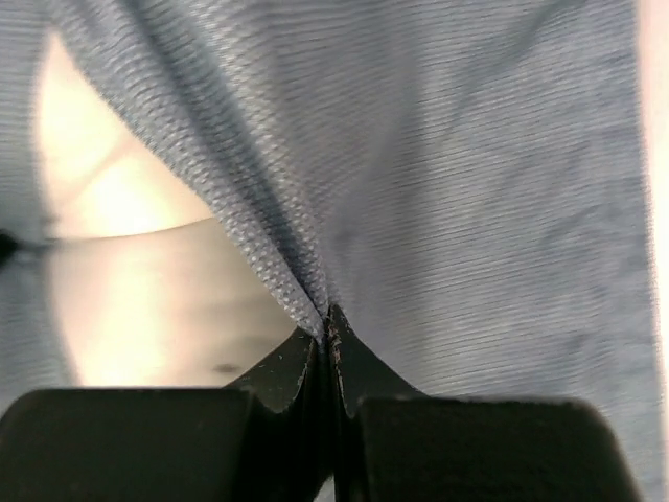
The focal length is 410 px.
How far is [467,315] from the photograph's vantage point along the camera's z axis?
19.0 cm

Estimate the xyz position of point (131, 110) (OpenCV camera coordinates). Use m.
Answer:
(-0.071, -0.050, 0.141)

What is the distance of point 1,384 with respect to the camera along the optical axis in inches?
7.27

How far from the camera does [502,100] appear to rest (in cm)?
18.1

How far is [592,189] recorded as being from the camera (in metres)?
0.191

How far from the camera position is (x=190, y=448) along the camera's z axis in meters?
0.034

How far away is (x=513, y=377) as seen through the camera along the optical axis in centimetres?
19.6

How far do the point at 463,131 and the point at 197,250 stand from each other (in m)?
0.127

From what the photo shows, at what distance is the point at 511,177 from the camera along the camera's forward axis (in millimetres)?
184

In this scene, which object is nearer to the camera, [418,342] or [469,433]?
[469,433]

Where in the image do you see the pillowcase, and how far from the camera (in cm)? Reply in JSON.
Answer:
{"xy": [470, 188], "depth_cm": 18.2}

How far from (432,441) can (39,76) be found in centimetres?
18.4

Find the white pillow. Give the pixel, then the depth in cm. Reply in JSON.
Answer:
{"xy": [136, 261], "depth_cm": 17.6}

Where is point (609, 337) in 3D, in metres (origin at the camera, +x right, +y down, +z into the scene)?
(0.136, 0.041, 0.200)

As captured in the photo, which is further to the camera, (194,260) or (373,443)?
(194,260)

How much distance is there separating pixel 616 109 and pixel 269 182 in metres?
0.166

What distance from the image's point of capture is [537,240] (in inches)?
7.45

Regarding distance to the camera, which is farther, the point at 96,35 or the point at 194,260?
the point at 194,260

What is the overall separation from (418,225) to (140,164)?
11.9 cm
